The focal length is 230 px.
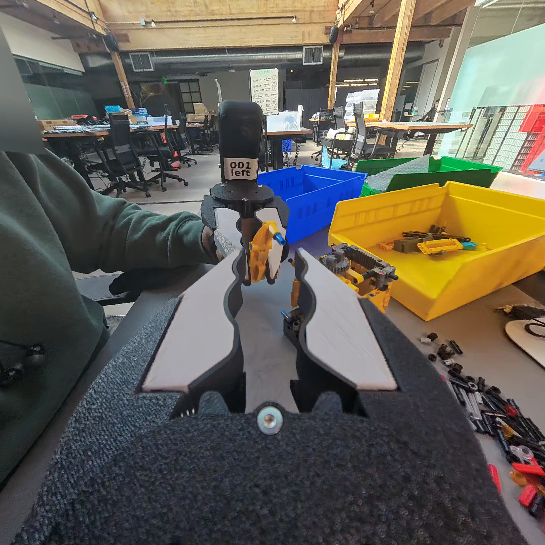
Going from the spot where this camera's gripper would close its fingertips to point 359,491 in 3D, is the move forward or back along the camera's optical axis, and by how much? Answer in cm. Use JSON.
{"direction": "back", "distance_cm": 11.1}

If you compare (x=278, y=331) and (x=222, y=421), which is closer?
(x=222, y=421)

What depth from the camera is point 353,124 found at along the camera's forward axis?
4.314 metres

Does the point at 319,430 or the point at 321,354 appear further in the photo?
the point at 321,354

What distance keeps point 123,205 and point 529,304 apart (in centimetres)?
63.6

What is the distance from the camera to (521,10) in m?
3.510

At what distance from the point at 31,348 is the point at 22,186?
17.8 cm

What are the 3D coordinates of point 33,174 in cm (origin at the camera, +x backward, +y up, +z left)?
(-28.1, 12.0, 29.3)

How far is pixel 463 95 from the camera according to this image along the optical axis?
4.404 m

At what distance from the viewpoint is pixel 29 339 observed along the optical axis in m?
0.201

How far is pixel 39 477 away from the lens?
177mm

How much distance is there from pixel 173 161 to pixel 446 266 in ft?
17.861

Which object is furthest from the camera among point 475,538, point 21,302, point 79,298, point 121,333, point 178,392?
point 121,333

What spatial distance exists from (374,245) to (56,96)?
746.6cm

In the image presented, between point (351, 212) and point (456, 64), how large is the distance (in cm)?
684.1

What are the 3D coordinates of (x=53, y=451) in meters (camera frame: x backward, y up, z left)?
(-0.191, -0.150, 0.183)

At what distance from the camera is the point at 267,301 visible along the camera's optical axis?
1.113 ft

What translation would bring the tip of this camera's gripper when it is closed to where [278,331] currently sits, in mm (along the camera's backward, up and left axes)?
(-138, -89, -8)

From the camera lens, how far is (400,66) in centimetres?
413.0

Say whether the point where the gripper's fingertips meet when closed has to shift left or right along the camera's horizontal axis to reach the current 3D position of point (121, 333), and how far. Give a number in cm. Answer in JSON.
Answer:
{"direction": "left", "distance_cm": 19.6}

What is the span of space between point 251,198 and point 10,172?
25.4 cm

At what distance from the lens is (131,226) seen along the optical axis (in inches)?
14.93

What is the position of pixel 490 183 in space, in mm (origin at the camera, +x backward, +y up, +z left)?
(-583, 228, -555)

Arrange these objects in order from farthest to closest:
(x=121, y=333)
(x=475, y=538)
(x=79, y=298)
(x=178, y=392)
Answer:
(x=121, y=333) → (x=79, y=298) → (x=178, y=392) → (x=475, y=538)

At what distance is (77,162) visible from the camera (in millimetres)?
2966

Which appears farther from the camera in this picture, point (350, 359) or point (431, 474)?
point (350, 359)

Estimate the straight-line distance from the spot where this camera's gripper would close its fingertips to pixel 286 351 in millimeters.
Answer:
156
